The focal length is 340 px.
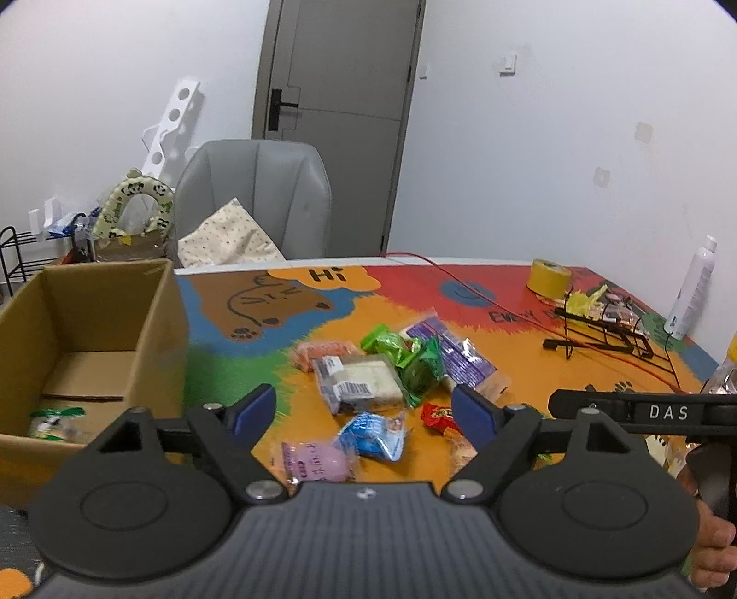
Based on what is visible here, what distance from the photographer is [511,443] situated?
77mm

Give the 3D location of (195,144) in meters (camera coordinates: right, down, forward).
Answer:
(-0.902, -0.861, 1.505)

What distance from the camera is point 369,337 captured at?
1.175 feet

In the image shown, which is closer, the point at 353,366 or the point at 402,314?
the point at 353,366

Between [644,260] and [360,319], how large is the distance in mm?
794

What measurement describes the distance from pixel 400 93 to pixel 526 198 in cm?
113.6

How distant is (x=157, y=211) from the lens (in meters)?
1.336

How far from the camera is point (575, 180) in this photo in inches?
34.13

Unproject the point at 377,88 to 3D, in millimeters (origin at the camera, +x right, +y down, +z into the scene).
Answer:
(68, -1251, 1671)

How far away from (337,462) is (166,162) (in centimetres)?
183.2

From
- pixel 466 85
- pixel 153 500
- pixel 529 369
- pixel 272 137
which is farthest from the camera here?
pixel 272 137

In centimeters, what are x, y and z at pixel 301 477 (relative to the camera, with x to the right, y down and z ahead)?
(-4.2, 11.1, 20.3)

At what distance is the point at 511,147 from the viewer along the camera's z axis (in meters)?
1.110

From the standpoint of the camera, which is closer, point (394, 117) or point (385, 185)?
point (394, 117)

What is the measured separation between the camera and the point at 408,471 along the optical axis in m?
0.242

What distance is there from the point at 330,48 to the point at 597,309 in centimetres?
180.7

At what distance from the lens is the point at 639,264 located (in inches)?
27.31

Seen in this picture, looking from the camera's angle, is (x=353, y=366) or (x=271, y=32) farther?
(x=271, y=32)

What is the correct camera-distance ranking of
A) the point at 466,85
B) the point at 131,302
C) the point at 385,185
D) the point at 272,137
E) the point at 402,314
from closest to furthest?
the point at 131,302, the point at 402,314, the point at 466,85, the point at 272,137, the point at 385,185

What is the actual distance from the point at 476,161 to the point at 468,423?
1.426 m

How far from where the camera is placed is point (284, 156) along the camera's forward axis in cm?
95.6

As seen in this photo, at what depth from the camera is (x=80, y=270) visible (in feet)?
0.780

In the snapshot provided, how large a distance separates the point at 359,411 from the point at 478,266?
46.3 cm
